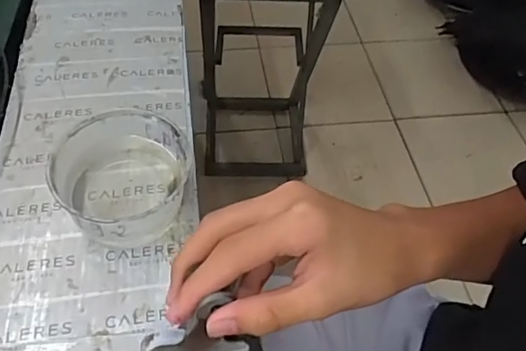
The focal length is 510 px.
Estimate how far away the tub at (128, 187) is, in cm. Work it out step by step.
Endpoints: (46, 178), (187, 178)
True span ~ 12.6 cm
Span in the image = 187 - 46 = 141 px
Distance from the camera = focal length * true span / span in the image = 510 * 12.6 / 141 = 45.6 cm
